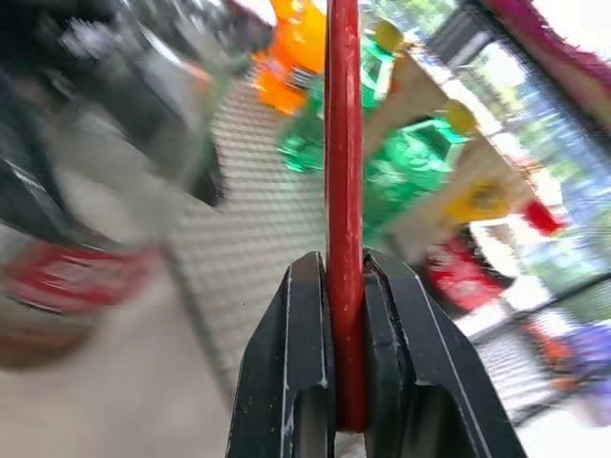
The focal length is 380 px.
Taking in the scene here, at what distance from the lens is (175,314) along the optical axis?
0.22m

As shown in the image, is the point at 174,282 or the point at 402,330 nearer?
the point at 402,330

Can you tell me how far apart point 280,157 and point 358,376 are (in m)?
0.33

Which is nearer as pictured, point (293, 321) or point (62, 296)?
point (293, 321)

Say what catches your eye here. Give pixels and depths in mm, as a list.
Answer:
- opener [345,172]: 76 mm

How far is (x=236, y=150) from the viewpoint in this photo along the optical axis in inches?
13.61

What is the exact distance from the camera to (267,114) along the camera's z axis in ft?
1.36

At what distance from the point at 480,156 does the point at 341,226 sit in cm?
31.1

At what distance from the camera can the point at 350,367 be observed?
6.8cm

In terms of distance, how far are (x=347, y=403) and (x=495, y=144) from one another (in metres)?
0.33

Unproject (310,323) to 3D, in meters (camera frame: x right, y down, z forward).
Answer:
(0.002, 0.017, 0.067)

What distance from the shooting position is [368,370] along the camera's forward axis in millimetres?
66

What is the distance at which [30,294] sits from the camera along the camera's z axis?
0.15 metres

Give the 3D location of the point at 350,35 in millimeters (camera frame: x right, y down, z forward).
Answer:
(12, -44, 86)

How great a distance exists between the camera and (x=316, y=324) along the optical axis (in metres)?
0.07

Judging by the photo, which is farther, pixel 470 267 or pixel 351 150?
pixel 470 267

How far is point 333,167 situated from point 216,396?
7.10 inches

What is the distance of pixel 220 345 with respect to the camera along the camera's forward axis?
9.07 inches
